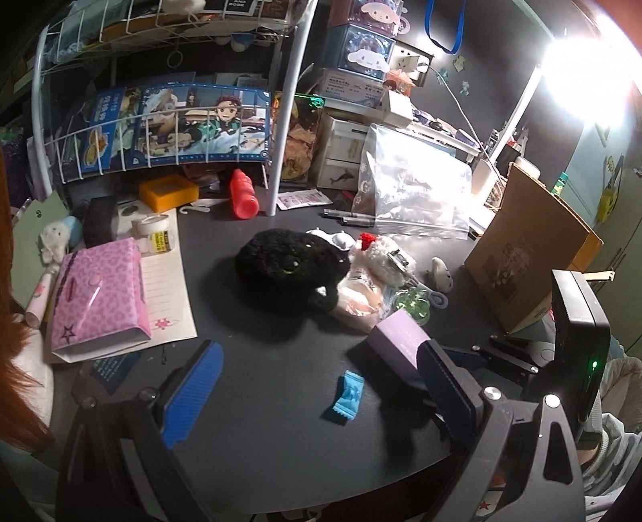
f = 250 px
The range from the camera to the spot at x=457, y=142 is 37 centimeters.
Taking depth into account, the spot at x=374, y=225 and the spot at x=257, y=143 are 19 centimeters apart.
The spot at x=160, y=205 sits 26 centimeters from the camera.
